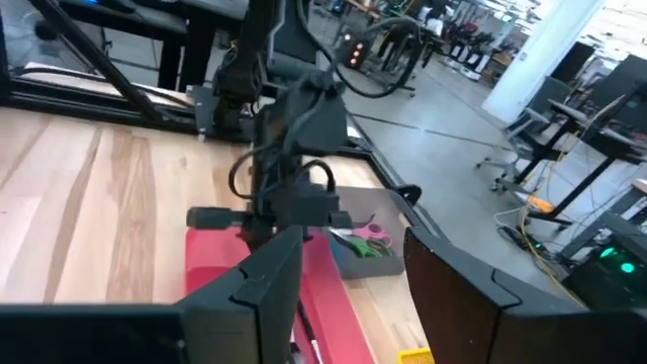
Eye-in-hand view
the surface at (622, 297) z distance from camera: 2.3 meters
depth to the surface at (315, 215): 0.3 meters
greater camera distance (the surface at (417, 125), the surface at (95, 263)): the surface at (417, 125)
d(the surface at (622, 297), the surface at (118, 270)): 3.1 meters
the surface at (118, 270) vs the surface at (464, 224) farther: the surface at (464, 224)
